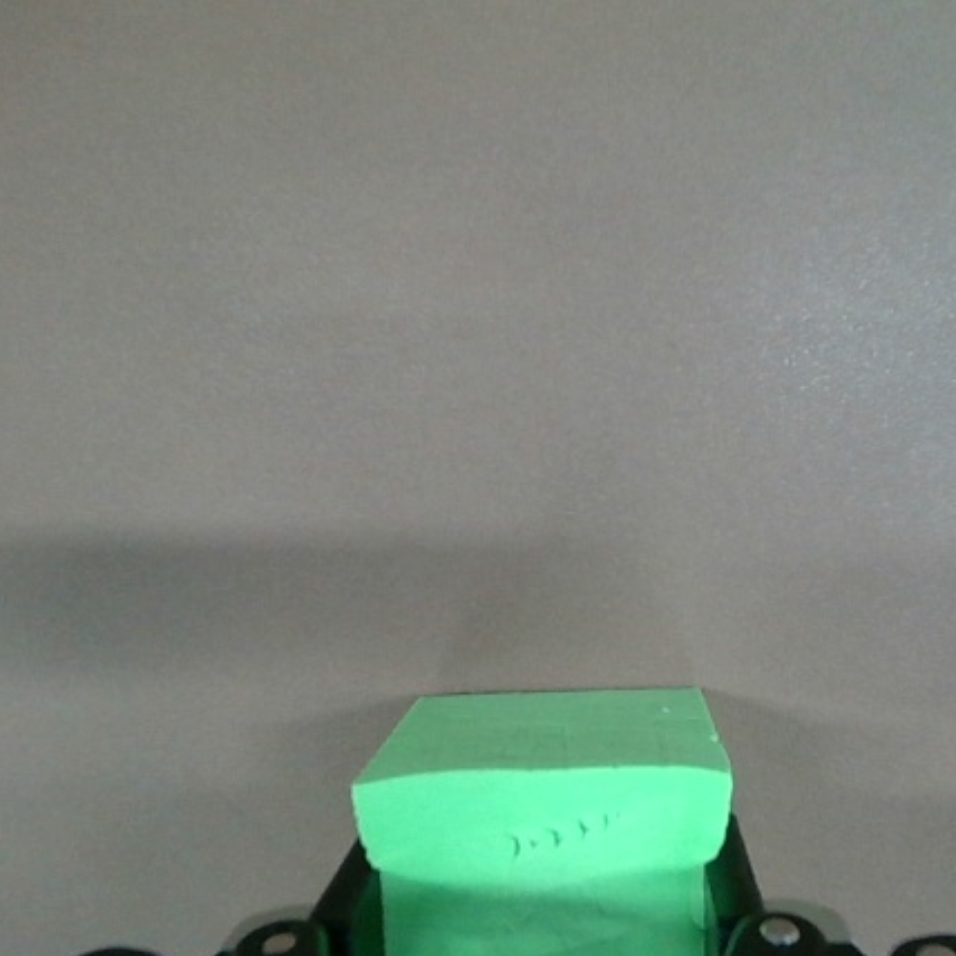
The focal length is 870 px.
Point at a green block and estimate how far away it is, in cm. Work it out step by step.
Pixel: (541, 827)
Edge pixels: (383, 881), (702, 881)
Apparent size = 702 − 383 = 319 px
True size ≈ 5.0 cm
Depth = focal length × true size ÷ apparent size = 870 × 5.0 ÷ 319 = 13.6 cm
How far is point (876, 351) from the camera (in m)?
0.187
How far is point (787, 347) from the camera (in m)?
0.187
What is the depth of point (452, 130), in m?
0.185
